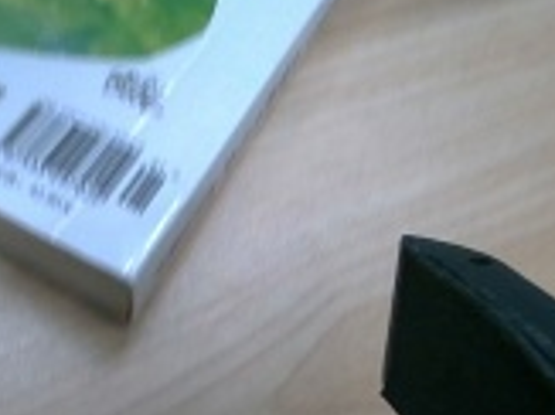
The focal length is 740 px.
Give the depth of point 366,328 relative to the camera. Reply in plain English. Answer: Roughly 145 millimeters from the viewpoint.
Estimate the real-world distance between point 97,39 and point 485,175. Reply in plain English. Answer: They're about 88 millimeters apart.
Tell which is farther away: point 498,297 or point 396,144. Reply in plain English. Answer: Point 396,144 is the more distant one.
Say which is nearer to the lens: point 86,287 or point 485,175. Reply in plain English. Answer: Point 86,287 is in front.
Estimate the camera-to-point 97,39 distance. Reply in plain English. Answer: It's about 152 millimeters away.
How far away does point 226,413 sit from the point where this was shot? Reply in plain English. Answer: It's 128 millimeters away.
